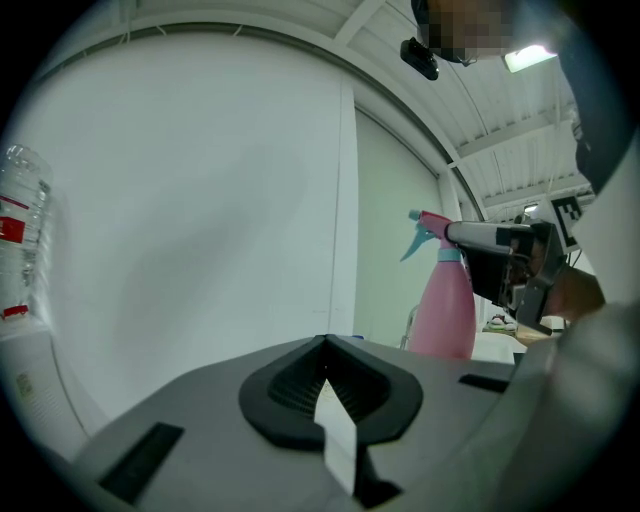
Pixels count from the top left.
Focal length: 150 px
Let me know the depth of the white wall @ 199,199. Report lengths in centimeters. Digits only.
30.4
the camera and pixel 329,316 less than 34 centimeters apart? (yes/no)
No.
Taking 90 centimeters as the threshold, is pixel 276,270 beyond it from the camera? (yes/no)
No.
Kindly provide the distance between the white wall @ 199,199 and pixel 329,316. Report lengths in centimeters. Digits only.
47.8
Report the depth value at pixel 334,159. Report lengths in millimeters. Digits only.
529
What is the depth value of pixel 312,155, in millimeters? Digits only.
482
